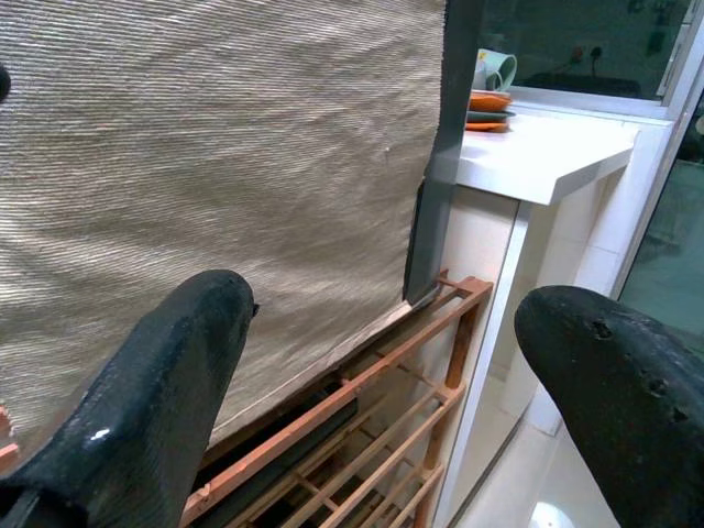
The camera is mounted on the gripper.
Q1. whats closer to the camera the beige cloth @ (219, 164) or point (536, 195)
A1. The beige cloth @ (219, 164)

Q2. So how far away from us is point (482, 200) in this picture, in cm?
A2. Roughly 57.8 cm

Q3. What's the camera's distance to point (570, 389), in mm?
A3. Roughly 84 mm

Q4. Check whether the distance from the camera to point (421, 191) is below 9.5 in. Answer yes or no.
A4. No

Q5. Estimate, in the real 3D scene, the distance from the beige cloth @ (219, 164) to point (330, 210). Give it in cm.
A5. Roughly 9.5 cm

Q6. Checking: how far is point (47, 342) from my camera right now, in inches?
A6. Roughly 7.8 in

